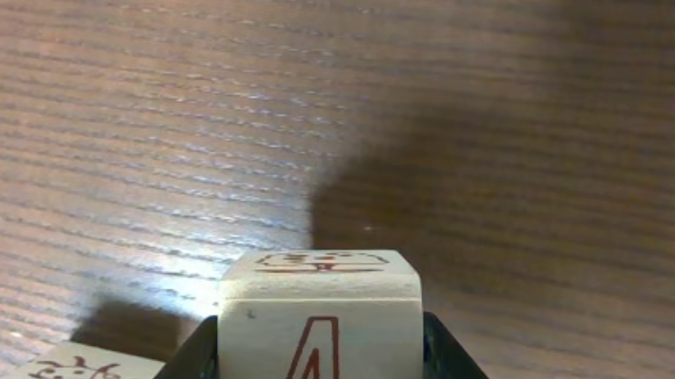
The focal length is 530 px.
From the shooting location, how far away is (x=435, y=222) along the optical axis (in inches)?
5.11

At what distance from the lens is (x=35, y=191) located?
0.139 m

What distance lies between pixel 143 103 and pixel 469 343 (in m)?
0.102

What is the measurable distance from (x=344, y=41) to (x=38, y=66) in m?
0.083

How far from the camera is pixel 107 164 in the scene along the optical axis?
5.40 inches

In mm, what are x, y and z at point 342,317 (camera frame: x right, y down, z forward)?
(1, 19, 81)

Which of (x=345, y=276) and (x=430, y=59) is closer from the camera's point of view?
(x=345, y=276)

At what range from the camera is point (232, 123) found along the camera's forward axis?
13.4 cm

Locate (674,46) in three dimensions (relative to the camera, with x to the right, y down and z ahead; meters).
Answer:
(0.078, -0.033, 0.124)

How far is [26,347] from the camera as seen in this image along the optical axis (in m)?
0.140

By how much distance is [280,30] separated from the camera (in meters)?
0.133

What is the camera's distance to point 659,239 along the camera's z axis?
125 millimetres

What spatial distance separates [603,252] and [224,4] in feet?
0.363

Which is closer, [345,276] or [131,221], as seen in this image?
[345,276]

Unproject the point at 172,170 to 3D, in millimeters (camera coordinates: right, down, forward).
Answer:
(-43, -5, 136)

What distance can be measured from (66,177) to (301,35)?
0.240 ft

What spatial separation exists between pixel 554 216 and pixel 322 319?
0.072 m

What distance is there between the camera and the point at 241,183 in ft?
0.440

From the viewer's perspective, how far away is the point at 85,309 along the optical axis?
5.44 inches

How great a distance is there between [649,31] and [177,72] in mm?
115

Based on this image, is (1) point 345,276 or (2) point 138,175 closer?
(1) point 345,276
